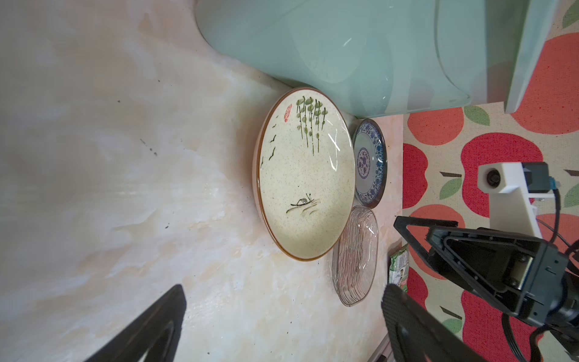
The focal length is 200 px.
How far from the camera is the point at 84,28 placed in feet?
0.385

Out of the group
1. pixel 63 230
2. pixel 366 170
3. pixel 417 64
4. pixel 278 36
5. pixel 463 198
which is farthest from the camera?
pixel 463 198

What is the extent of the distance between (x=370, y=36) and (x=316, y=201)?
18.3 centimetres

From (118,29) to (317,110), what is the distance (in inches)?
7.62

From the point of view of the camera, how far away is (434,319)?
0.236 ft

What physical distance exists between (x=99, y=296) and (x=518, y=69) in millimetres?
317

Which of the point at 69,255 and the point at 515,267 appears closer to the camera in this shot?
the point at 69,255

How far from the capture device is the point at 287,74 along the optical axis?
21.1 centimetres

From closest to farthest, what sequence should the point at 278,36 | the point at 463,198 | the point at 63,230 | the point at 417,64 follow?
the point at 63,230 < the point at 278,36 < the point at 417,64 < the point at 463,198

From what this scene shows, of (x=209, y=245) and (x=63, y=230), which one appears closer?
(x=63, y=230)

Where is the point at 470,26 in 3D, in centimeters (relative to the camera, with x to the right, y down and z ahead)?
(10.9, -8.7, 12.3)

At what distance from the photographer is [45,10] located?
10.6cm

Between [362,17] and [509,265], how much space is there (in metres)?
0.234

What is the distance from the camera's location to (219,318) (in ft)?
0.601

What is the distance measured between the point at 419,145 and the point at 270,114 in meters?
0.576

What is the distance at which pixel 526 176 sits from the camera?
218 mm

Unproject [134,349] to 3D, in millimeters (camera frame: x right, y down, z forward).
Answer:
(-48, 49, 63)

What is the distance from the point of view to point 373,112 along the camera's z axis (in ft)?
1.083

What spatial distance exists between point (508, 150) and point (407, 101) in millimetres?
408

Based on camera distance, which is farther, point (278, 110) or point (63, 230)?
point (278, 110)

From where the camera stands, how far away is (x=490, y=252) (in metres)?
0.201

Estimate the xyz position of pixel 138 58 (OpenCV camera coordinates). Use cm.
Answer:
(-10.4, -7.9, 13.6)

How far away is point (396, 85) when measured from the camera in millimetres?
219
